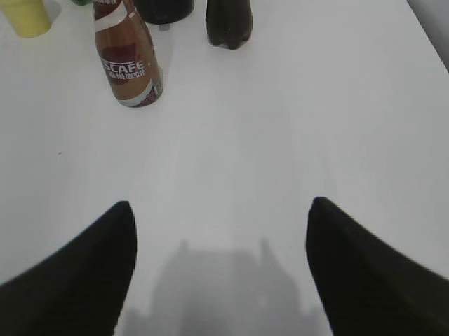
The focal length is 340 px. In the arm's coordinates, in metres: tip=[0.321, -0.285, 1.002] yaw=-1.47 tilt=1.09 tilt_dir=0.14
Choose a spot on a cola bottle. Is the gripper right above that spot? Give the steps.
Cola bottle: at (228, 17)
Going straight down, the gripper lands at: (237, 323)
Gap right in the image ≈ 0.004 m
Gap up in the image ≈ 0.303 m
Image right, in the arm's axes = (cos(yaw), sin(yaw)) = (cos(-1.47), sin(-1.47)) = (0.101, -0.995)
Image up, in the arm's axes = (-sin(yaw), cos(yaw)) = (0.995, 0.101)
Move = gap right × image right + gap up × image up = 0.004 × (0.101, -0.995) + 0.303 × (0.995, 0.101) = (0.302, 0.027) m
Target = tip + move = (0.321, -0.285) + (0.302, 0.027) = (0.623, -0.258) m
Distance to move = √(0.302² + 0.027²) = 0.303 m
Lined up (within 0.02 m)? 0.303 ≥ 0.02, so no
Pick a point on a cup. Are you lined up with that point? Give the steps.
Cup: at (27, 15)
Going straight down, the gripper lands at: (237, 323)
Gap right in the image ≈ -0.247 m
Gap up in the image ≈ 0.355 m
Image right, in the arm's axes = (cos(yaw), sin(yaw)) = (cos(-1.47), sin(-1.47)) = (0.101, -0.995)
Image up, in the arm's axes = (-sin(yaw), cos(yaw)) = (0.995, 0.101)
Move = gap right × image right + gap up × image up = -0.247 × (0.101, -0.995) + 0.355 × (0.995, 0.101) = (0.328, 0.282) m
Target = tip + move = (0.321, -0.285) + (0.328, 0.282) = (0.649, -0.003) m
Distance to move = √(0.328² + 0.282²) = 0.433 m
Lined up (within 0.02 m)? 0.433 ≥ 0.02, so no
